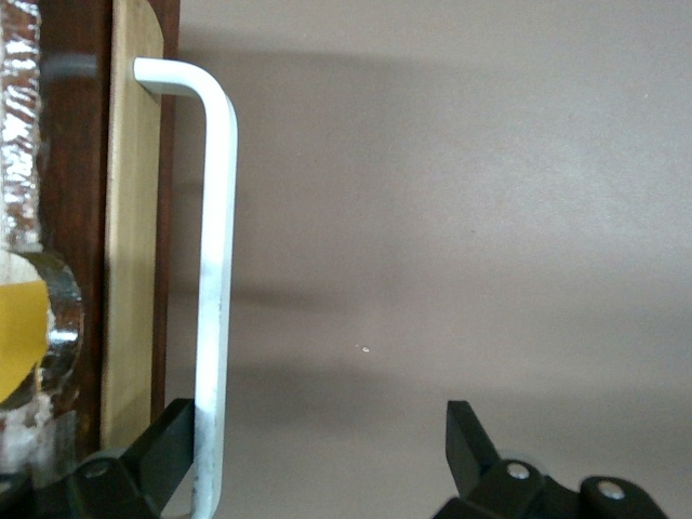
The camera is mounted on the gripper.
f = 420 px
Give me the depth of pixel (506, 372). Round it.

Pixel (506, 372) sits about 28 cm away.

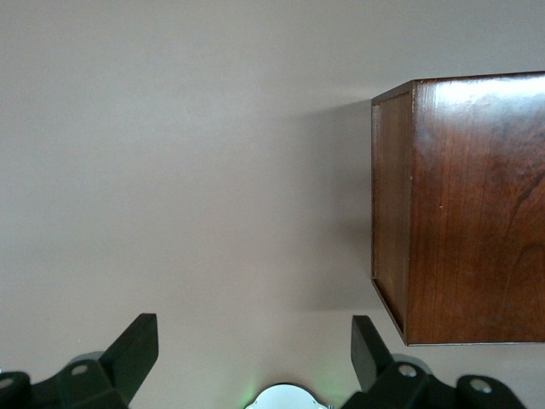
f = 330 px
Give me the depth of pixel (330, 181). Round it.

Pixel (330, 181) sits about 61 cm away.

